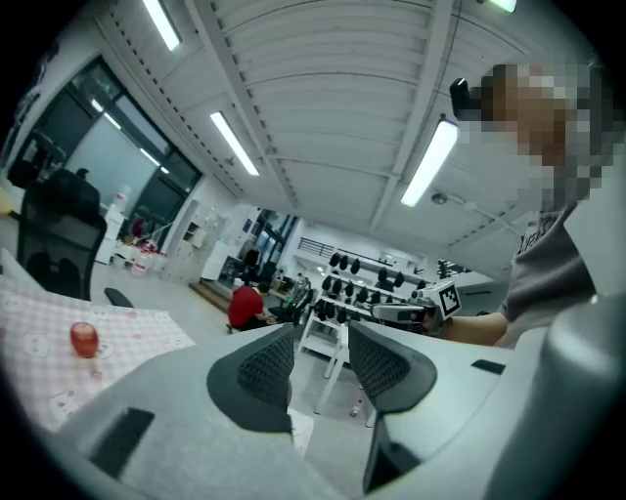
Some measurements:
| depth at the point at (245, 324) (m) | 1.8 |
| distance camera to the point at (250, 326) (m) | 1.8 |
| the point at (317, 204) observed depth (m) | 3.4 |
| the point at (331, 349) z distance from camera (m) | 2.4 |
